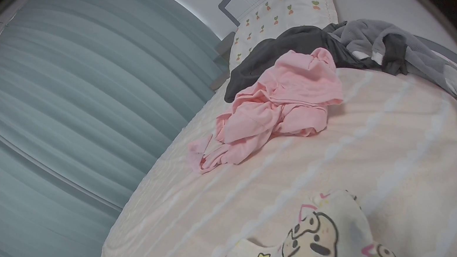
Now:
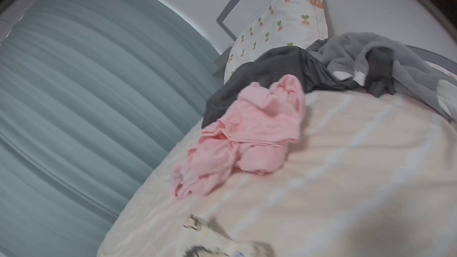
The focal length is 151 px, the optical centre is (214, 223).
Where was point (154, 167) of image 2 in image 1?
[159, 155]
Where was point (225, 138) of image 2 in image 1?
[265, 99]
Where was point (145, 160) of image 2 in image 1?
[149, 150]
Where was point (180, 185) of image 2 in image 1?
[203, 159]
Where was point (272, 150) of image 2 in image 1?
[316, 111]
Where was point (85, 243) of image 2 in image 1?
[89, 240]
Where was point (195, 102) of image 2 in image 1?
[197, 88]
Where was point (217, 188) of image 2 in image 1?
[254, 154]
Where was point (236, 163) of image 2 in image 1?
[278, 125]
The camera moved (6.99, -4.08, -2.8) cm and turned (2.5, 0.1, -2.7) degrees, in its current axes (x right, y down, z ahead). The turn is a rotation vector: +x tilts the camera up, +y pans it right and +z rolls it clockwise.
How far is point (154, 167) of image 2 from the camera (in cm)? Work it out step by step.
Same point in image 1: (159, 155)
Lens distortion: too large to triangulate
Estimated depth ≈ 120.6 cm
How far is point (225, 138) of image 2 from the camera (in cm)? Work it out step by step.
Same point in image 1: (265, 99)
Lens distortion: too large to triangulate
Estimated depth ≈ 23.1 cm
